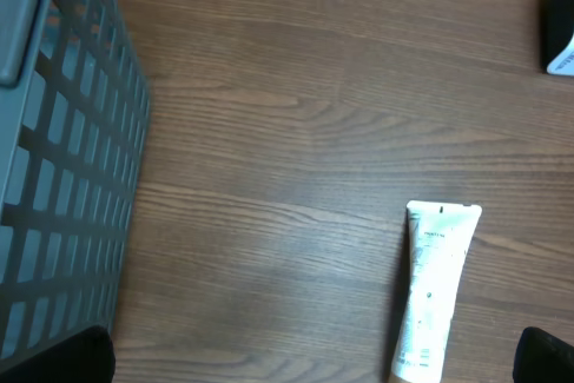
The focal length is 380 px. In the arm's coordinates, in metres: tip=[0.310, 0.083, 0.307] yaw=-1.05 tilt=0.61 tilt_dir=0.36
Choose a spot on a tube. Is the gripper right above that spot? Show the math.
Tube: at (441, 222)
Where the gripper would land: (273, 286)
Error right in the image: about 0.172 m
Error up in the image: about 0.069 m
Image right, in the arm's axes = (cos(yaw), sin(yaw)) = (cos(-1.05), sin(-1.05)) = (0.498, -0.867)
Image up, in the arm's axes = (-sin(yaw), cos(yaw)) = (0.867, 0.498)
Move = error right * image right + error up * image up = 0.172 * (0.498, -0.867) + 0.069 * (0.867, 0.498) = (0.145, -0.115) m
New position = tip + move = (0.310, 0.083) + (0.145, -0.115) = (0.455, -0.032) m
Length of the move = sqrt(0.145^2 + (-0.115)^2) = 0.185 m
Lined up (within 0.02 m)? 0.185 >= 0.02, so no
